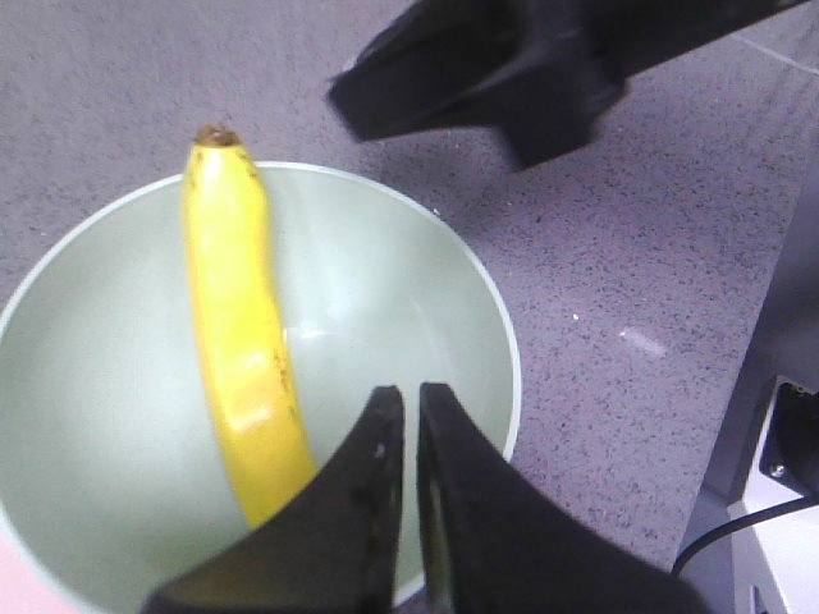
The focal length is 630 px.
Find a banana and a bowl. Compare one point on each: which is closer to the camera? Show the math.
Banana: at (237, 333), depth ≈ 27.0 cm
Bowl: at (371, 283), depth ≈ 32.3 cm
Compare the depths: 27.0 < 32.3
Closer to the camera: banana
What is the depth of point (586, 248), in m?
0.41
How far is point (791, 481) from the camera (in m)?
0.45
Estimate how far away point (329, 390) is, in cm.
32.1
